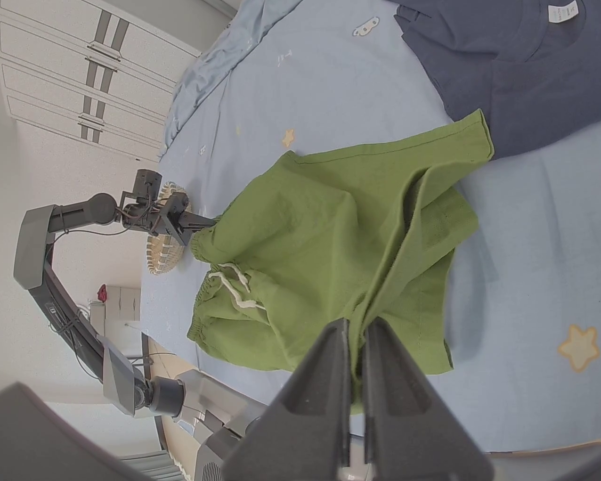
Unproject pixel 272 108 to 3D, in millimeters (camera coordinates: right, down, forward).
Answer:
(-65, -262, 450)

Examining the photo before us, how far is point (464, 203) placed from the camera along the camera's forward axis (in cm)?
17.3

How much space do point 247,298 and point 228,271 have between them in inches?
3.28

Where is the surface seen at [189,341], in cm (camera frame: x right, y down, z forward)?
(-29.1, 26.6, 61.5)

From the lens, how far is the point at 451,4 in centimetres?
17.1

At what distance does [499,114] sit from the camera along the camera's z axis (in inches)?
5.69

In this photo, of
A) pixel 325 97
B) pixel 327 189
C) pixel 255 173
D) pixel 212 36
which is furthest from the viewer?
pixel 212 36

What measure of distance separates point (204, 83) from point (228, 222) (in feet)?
2.608

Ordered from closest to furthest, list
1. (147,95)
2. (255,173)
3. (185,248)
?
(255,173), (185,248), (147,95)

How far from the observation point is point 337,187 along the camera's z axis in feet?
0.930

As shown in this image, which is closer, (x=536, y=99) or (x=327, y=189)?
(x=536, y=99)

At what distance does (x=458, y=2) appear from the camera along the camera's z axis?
163 mm

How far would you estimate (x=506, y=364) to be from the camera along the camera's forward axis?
14.9 cm

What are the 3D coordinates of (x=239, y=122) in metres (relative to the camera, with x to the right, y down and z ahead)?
(-0.159, -0.281, 0.557)

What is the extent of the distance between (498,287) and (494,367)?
6.9cm

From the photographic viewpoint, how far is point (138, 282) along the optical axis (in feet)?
9.527

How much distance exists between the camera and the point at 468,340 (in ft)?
0.573

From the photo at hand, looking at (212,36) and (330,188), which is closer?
(330,188)

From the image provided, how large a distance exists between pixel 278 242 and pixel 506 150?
288 mm

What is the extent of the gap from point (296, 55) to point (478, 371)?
23.07 inches

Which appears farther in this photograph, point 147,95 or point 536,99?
point 147,95

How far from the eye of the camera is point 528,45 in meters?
0.114

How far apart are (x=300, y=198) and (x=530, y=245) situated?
0.810 feet
